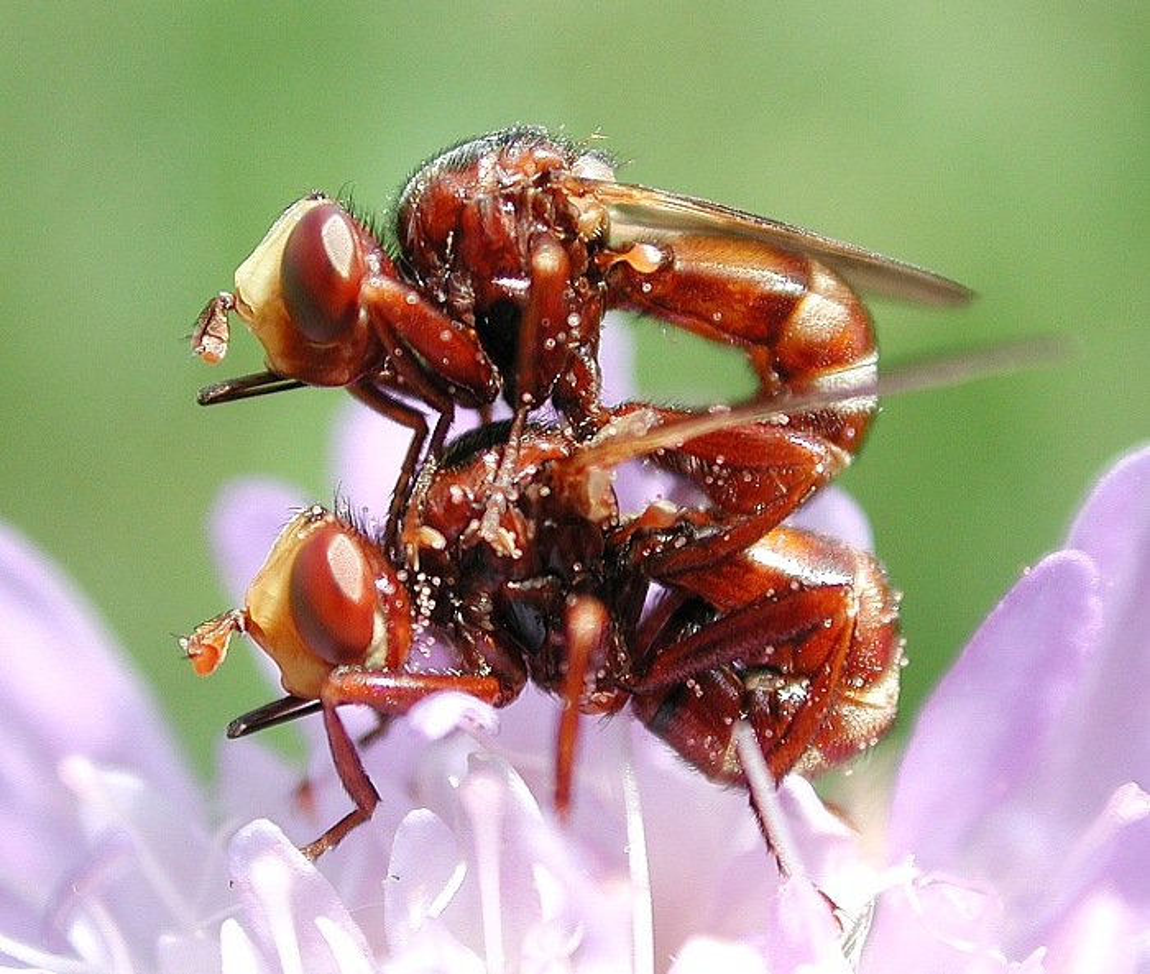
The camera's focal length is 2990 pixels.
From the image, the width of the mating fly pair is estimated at 1.0 centimetres.
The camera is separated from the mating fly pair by 4.1 centimetres.
